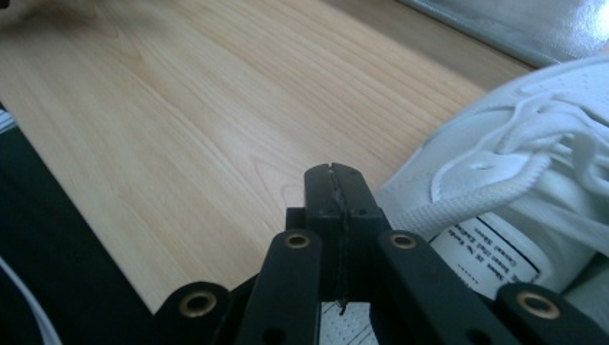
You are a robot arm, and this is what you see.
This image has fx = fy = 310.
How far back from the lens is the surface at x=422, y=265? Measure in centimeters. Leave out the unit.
6.3
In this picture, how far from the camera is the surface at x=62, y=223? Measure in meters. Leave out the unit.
0.198
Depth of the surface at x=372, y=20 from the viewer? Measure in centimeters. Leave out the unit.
27.0
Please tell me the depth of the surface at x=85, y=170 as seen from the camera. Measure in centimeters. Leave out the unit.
20.7
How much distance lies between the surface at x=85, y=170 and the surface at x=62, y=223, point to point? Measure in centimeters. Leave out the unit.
3.6
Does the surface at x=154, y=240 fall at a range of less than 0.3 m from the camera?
Yes
